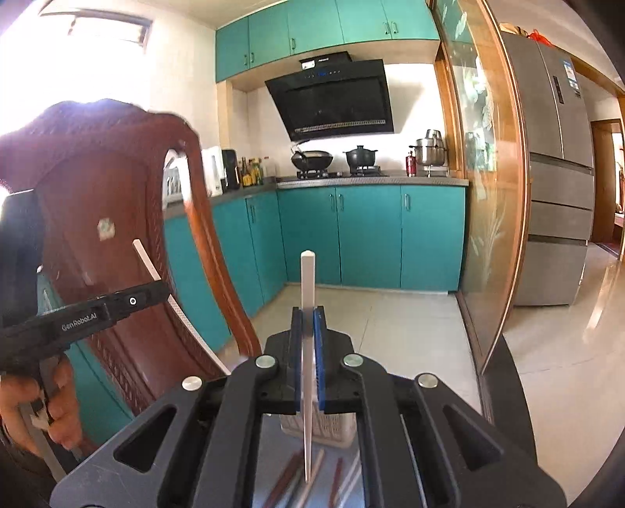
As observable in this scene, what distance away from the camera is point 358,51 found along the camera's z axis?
4.190 ft

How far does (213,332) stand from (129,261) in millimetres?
969

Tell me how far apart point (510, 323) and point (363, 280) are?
1061 millimetres

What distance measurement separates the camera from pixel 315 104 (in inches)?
63.18

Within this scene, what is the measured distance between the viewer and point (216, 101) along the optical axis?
1609 millimetres

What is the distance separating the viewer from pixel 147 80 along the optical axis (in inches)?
38.47

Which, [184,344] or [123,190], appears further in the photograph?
[184,344]

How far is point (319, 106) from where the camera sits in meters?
1.614

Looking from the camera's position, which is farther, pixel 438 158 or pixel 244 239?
pixel 438 158

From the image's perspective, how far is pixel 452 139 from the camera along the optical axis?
4.771 feet

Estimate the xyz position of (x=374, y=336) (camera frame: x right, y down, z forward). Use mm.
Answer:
(353, 444, 1212)

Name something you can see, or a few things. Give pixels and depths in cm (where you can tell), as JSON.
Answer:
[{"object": "glass sliding door", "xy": [488, 195]}, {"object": "white slotted utensil basket", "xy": [332, 428], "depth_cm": 30.0}, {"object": "grey fridge", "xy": [555, 176]}, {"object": "white chopstick", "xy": [307, 281]}]

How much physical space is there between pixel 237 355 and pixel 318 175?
1323 millimetres

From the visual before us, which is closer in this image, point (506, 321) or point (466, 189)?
point (506, 321)

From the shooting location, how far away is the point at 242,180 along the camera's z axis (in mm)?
1867

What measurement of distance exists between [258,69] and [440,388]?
211.2cm

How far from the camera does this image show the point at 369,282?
1.632 metres

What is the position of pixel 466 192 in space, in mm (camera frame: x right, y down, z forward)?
(984, -379, 1235)
